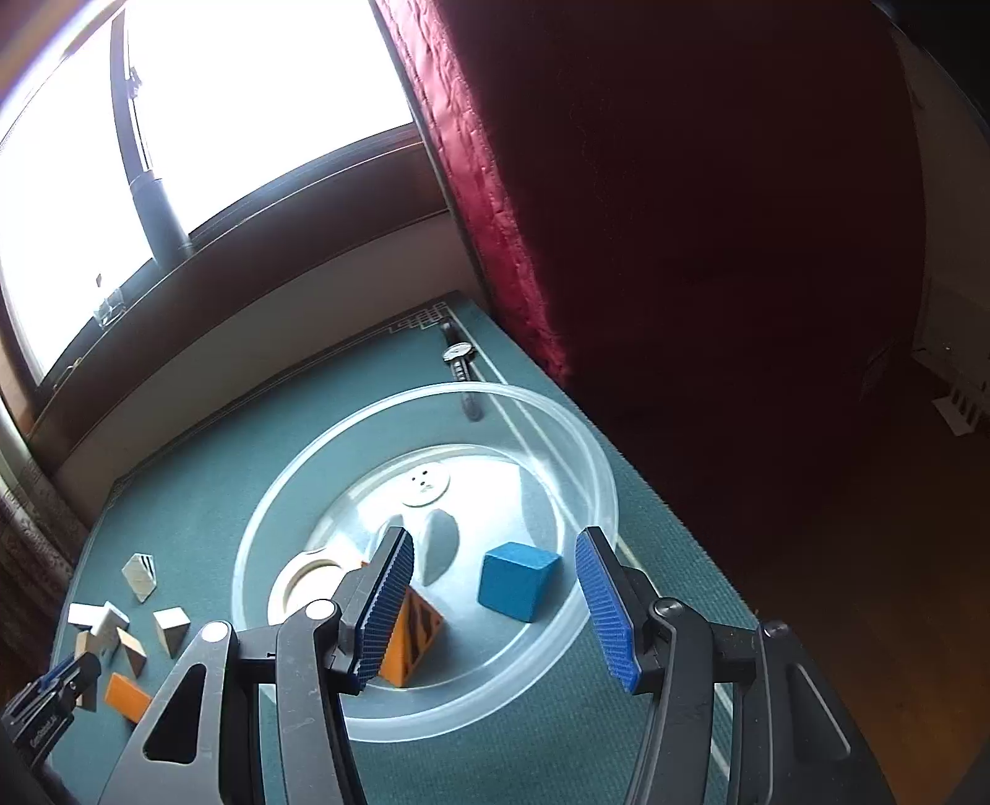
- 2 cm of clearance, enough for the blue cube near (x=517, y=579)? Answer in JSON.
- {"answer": false}
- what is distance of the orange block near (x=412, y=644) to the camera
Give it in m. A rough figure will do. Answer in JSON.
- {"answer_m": 0.15}
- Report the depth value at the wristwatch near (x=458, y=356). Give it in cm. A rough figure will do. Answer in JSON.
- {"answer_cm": 35}
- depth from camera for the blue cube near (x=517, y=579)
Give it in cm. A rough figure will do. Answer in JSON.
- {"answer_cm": 17}
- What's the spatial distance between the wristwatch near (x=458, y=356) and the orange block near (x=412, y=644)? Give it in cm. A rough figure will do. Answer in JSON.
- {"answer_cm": 26}
